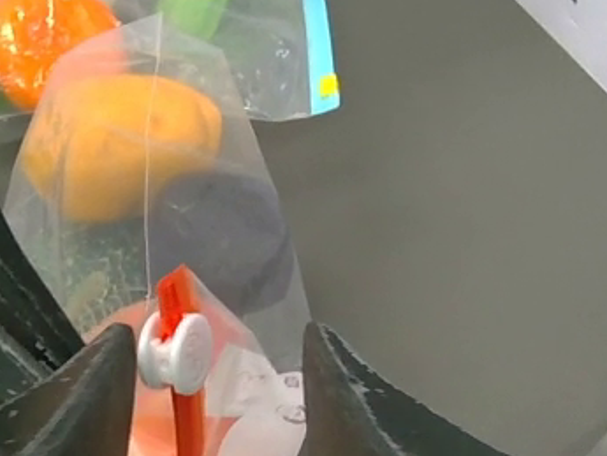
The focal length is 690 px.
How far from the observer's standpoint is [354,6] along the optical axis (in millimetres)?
558

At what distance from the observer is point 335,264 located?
0.444 metres

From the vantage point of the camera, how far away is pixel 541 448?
0.402 meters

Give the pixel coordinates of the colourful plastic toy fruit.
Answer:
[113, 145]

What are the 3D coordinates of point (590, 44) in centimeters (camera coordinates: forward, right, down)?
(54.1, 21.4, -13.7)

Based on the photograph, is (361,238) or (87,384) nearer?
(87,384)

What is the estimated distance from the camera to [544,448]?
1.321ft

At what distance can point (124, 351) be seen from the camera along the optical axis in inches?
4.86

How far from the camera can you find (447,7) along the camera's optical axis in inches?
22.37

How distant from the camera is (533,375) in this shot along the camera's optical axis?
1.390 ft

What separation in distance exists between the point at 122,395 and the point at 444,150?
0.410 metres

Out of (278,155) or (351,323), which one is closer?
(351,323)

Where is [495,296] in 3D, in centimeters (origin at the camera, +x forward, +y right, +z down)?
(44.6, 12.0, 4.3)

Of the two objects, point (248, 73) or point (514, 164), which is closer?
point (248, 73)

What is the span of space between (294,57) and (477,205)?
17.0 centimetres

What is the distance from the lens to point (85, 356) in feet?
0.380

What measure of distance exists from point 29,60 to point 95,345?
0.300 metres

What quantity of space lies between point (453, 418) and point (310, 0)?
262mm
